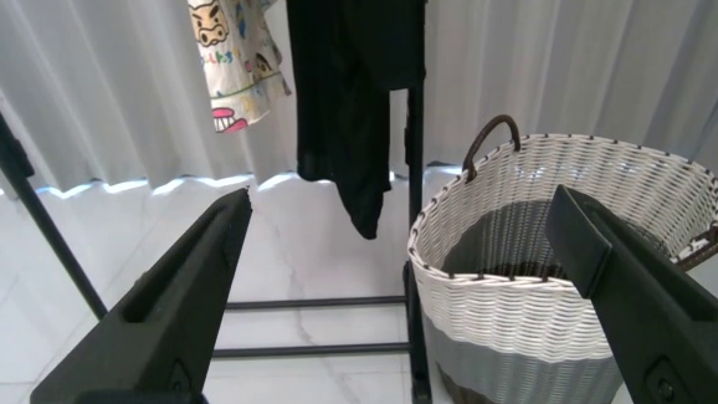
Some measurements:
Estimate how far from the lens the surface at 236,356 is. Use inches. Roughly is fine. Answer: 35 in
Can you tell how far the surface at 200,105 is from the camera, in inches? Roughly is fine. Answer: 52 in
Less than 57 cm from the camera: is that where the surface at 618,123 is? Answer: no
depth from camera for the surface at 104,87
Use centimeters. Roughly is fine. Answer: 128 cm
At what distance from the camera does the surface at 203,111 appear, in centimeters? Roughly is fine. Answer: 132 cm
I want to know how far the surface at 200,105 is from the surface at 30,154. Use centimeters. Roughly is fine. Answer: 64 cm
